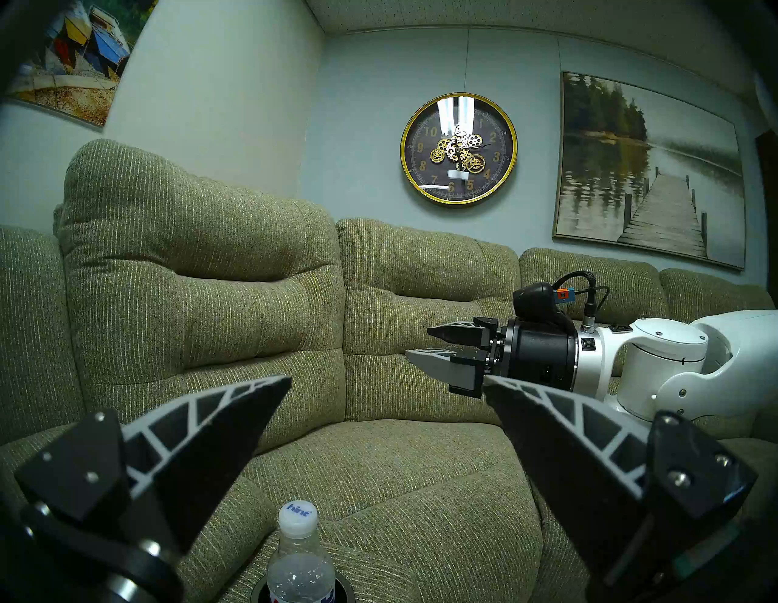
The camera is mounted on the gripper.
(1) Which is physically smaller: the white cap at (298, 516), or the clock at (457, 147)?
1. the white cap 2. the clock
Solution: 1.
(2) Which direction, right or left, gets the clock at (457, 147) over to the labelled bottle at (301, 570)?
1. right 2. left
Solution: 2.
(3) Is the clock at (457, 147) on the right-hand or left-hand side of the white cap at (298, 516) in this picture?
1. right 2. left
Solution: 1.
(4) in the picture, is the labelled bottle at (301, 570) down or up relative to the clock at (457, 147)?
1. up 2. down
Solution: 2.
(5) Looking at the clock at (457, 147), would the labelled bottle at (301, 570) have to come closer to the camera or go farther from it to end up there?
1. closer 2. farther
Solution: 2.
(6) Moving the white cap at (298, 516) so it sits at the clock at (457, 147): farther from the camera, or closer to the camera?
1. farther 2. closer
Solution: 1.
